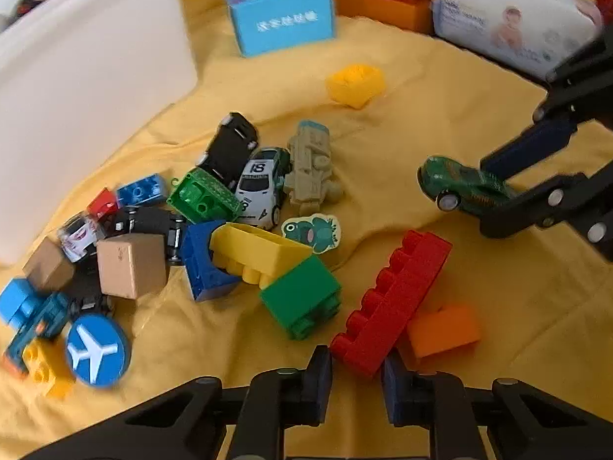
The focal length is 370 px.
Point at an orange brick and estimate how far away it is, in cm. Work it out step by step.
Position in the image: (443, 330)
Edges: (437, 309), (449, 350)
Apparent size = sqrt((449 - 437)**2 + (350 - 309)**2) = 43 px
True size ~ 1.8 cm
Distance from the camera = focal length * true size / apparent size = 370 * 1.8 / 43 = 15.5 cm
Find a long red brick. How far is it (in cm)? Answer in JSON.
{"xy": [391, 302], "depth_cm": 13.9}
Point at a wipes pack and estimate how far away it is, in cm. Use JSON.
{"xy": [509, 17], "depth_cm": 25.3}
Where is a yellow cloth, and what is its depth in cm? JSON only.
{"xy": [504, 298], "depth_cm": 16.9}
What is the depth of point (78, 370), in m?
0.143
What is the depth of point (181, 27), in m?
0.223
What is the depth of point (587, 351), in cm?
15.2
